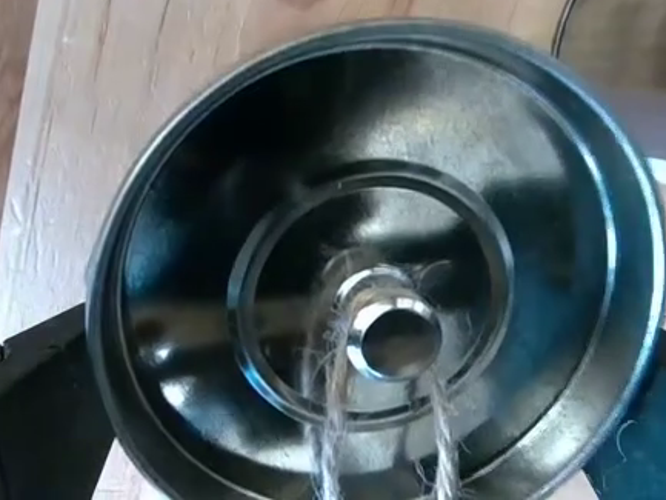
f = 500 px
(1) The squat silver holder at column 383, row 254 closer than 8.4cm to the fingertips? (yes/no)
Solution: yes
